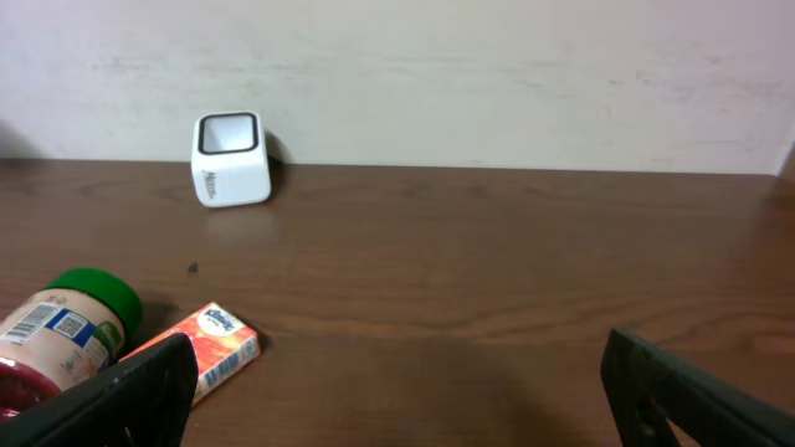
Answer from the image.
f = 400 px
How distant is the jar from the gripper fingertips?
Options: 24.7 cm | 50.7 cm

24.7 cm

how far is the orange box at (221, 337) in front of gripper along the direction its pointing
Options: 9.9 cm | 6.6 cm | 14.9 cm

14.9 cm

how far is the orange box off the gripper centerline, left or right?
Options: 12.1 cm right | 12.1 cm left

12.1 cm left

